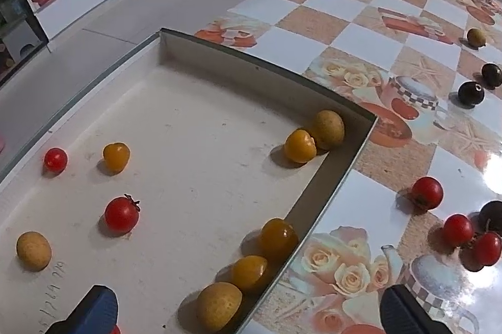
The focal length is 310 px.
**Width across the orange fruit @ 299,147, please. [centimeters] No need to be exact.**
About 2 centimeters, judging by the image.

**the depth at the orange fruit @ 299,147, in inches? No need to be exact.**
Maybe 8 inches.

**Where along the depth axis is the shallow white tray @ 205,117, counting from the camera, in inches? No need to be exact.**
Estimated at 9 inches.

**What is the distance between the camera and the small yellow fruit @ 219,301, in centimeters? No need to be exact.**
15 centimeters.

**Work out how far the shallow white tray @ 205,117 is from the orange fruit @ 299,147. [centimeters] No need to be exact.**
About 8 centimeters apart.

